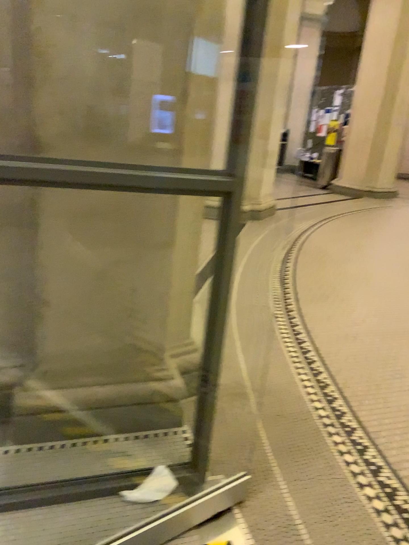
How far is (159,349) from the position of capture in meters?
2.00

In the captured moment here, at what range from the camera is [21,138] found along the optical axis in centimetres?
166

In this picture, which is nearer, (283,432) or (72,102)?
(72,102)

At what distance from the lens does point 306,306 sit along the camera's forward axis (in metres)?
3.51

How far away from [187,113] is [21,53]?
626 millimetres

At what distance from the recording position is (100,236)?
1.76 m

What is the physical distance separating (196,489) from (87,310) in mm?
804

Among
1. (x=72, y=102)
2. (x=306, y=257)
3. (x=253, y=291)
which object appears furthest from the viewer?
(x=306, y=257)

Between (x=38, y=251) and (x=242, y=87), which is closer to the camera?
(x=242, y=87)

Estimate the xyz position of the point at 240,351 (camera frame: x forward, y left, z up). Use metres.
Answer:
(2.76, -0.23, -0.52)

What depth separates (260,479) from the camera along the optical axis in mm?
1771

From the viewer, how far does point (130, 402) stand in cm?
197

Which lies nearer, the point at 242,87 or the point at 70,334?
the point at 242,87

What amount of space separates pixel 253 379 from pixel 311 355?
50 cm

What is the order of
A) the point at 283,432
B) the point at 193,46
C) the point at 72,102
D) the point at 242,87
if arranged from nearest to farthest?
the point at 242,87 < the point at 72,102 < the point at 193,46 < the point at 283,432

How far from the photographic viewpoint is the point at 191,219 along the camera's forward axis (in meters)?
2.07

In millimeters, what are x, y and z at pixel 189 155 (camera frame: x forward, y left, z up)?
(1828, 57, 450)

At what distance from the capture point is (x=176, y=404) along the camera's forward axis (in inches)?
80.7

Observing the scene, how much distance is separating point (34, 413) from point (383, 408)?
5.52 feet

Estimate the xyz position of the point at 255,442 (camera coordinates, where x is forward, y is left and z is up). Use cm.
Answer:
(197, -23, -77)

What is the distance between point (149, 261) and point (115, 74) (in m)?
0.72

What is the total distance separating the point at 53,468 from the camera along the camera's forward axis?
175 cm

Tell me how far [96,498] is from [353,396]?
4.66 ft
